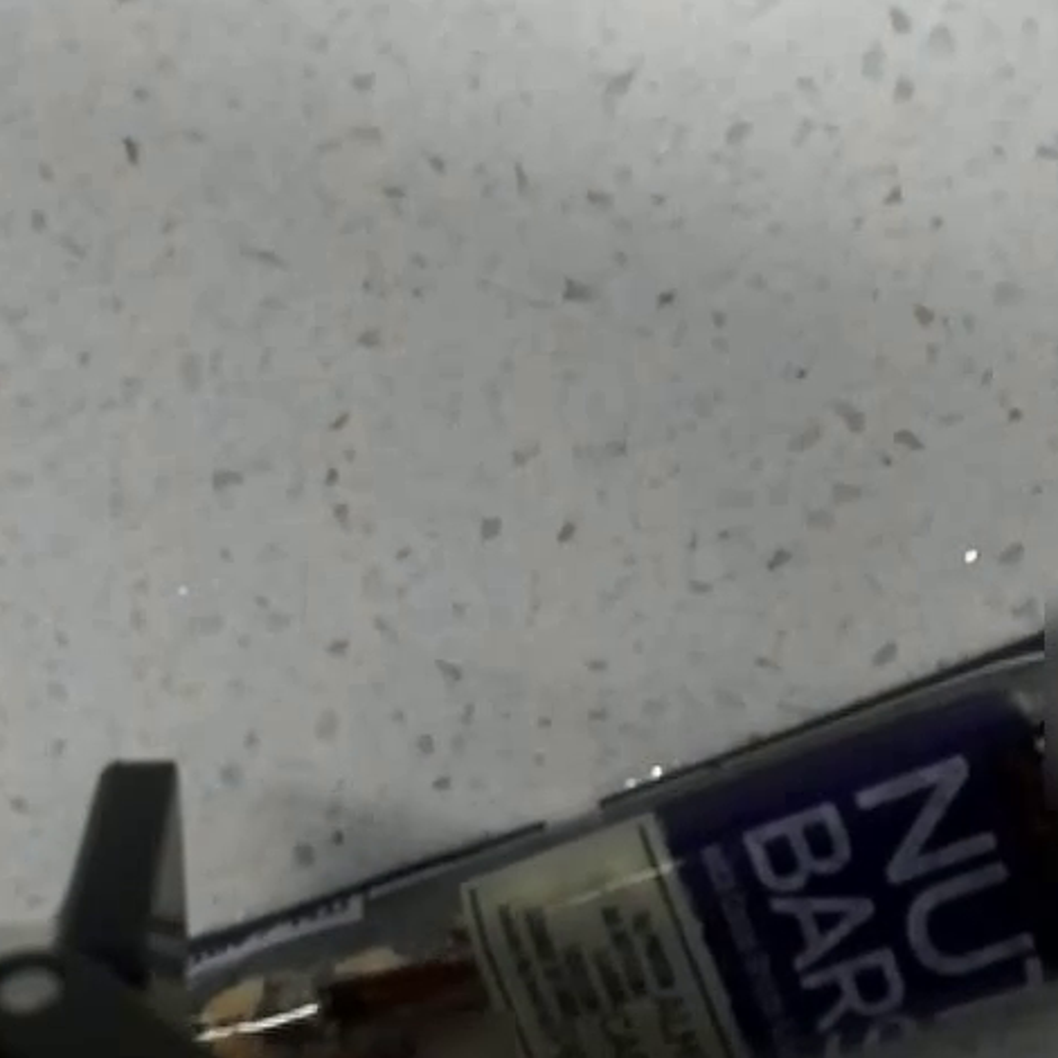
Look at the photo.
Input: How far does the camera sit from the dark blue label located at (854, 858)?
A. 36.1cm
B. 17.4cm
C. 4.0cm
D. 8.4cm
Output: B
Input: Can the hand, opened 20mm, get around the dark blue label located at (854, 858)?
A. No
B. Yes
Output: A
